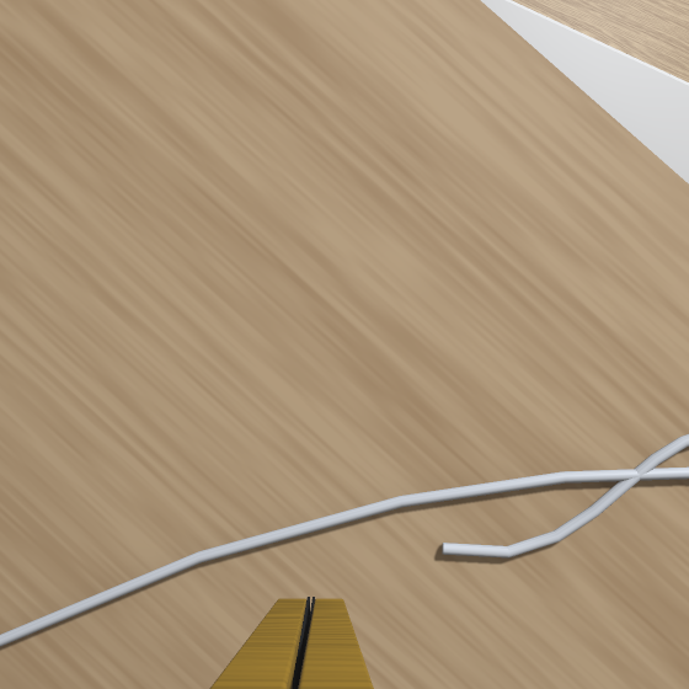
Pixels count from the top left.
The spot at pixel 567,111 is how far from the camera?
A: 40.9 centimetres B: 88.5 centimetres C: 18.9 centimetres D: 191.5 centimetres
C
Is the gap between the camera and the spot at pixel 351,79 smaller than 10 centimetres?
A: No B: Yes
A
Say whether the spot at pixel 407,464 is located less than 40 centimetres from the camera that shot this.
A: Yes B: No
A
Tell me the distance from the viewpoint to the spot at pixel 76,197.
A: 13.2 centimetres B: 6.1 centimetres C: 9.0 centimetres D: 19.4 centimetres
D
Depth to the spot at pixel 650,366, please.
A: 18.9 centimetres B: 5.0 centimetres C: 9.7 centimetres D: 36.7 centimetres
A
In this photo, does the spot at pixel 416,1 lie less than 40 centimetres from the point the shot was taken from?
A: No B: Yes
B
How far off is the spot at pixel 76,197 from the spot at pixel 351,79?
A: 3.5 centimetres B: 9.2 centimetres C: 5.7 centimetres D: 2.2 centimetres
B
